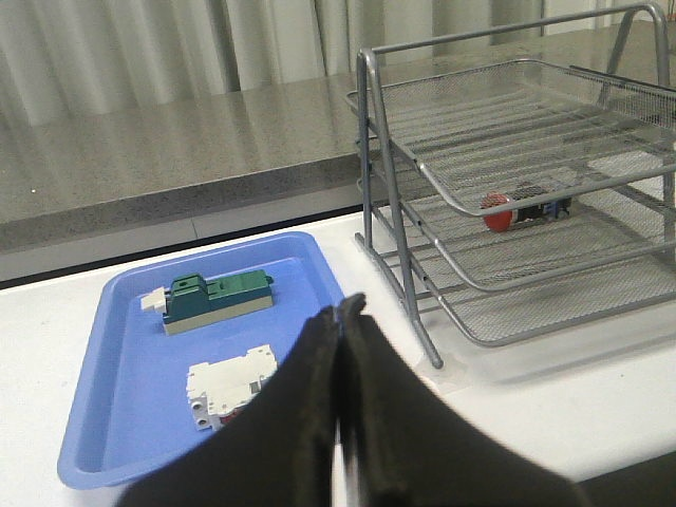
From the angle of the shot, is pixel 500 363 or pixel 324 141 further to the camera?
pixel 324 141

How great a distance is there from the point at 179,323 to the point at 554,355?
1.242ft

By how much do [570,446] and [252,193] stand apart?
507mm

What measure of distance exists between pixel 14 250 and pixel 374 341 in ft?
2.458

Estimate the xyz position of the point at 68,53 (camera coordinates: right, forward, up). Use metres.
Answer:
(-0.592, 1.143, 0.387)

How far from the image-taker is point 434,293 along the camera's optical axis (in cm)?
46.0

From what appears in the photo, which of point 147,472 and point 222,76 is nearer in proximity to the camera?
point 147,472

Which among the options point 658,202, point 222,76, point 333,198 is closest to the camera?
point 658,202

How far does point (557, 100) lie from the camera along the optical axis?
0.623 metres

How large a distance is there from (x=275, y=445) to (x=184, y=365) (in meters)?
0.487

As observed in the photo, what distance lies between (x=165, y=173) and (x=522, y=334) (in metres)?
0.556

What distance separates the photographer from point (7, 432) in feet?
1.562

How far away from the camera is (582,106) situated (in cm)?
58.5

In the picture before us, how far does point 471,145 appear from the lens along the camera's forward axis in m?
0.542

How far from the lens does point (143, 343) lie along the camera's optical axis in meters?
0.559

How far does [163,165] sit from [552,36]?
1025mm

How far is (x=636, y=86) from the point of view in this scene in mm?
514

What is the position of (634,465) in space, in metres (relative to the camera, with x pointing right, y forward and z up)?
(0.212, 0.374, -0.169)

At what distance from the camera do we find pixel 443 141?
562 mm

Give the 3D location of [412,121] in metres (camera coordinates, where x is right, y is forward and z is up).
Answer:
(0.091, 0.636, 0.133)

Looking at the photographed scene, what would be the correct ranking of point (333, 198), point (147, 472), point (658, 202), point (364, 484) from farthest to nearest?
point (333, 198) > point (658, 202) > point (147, 472) > point (364, 484)

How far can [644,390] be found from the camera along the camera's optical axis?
0.417 meters
